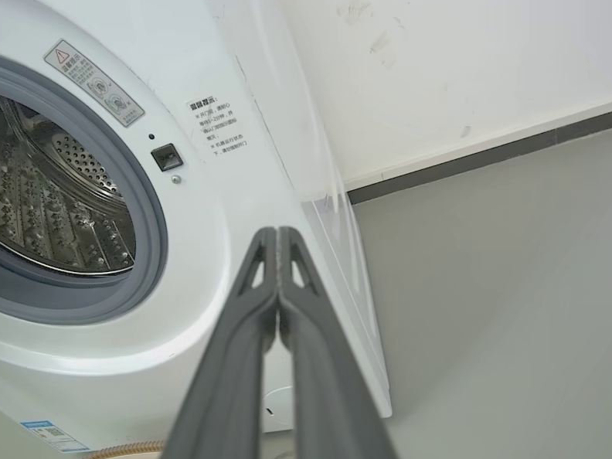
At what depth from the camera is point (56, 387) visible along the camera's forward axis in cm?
52.8

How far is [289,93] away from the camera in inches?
18.54

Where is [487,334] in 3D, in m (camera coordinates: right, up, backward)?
(0.282, -0.163, -0.623)

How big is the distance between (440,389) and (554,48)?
0.714 meters

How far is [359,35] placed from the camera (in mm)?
795

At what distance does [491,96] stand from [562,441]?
0.674 m

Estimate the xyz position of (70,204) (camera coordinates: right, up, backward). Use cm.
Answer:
(-48.9, 5.2, -74.7)

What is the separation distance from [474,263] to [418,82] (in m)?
0.407

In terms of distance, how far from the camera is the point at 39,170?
713 mm

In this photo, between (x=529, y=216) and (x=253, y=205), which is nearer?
(x=253, y=205)

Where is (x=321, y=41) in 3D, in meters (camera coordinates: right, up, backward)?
(0.032, 0.402, -0.804)

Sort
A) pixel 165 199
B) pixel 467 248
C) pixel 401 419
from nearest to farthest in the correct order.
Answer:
pixel 165 199
pixel 401 419
pixel 467 248

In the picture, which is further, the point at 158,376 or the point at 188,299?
the point at 158,376

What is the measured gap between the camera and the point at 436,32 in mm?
788

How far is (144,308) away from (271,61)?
0.325 m

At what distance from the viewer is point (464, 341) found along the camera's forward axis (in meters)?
0.628

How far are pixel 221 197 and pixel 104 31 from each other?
0.152 m

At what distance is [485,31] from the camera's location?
0.784 metres

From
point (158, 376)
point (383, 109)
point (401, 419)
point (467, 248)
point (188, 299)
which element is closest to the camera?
point (188, 299)

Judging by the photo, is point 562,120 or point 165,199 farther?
point 562,120

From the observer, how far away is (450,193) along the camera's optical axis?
92.7cm

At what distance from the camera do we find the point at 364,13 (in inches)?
30.35

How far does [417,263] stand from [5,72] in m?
0.722
